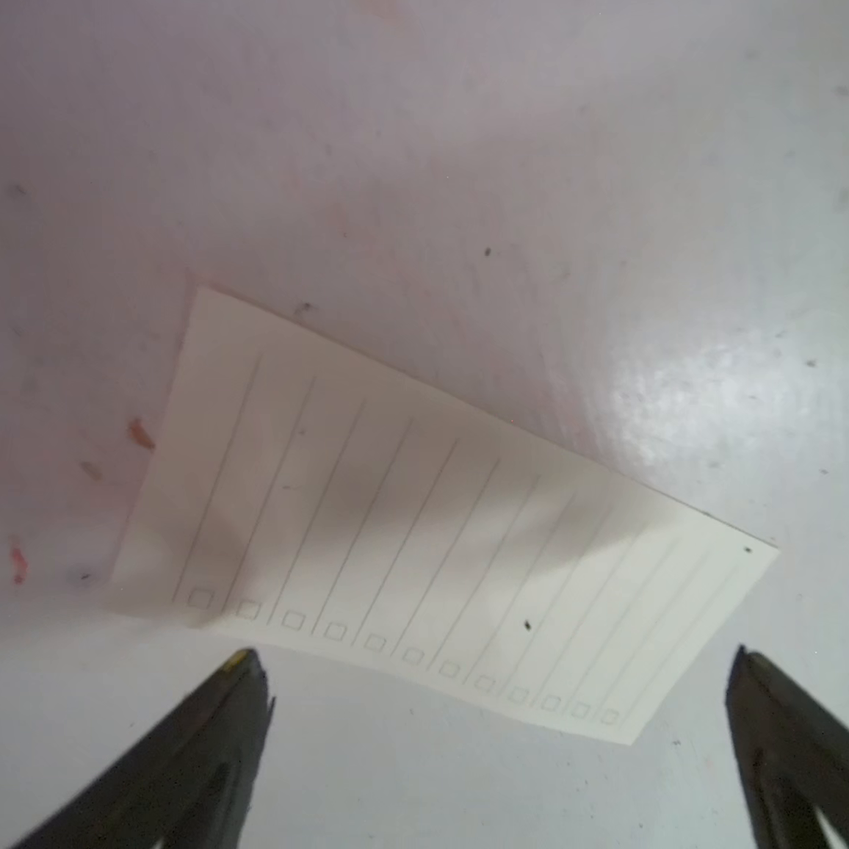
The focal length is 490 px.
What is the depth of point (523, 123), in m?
0.08
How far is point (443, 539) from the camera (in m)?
0.11
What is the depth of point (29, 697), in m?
0.11
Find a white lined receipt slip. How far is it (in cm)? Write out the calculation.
Position in the image: (355, 523)
Edge pixels: (157, 448), (723, 618)
Size in the image = √((723 - 157)² + (618 - 448)²) = 591 px
Real size ≈ 13.9 cm
Depth = focal length × real size / size in the image = 490 × 13.9 / 591 = 11.5 cm
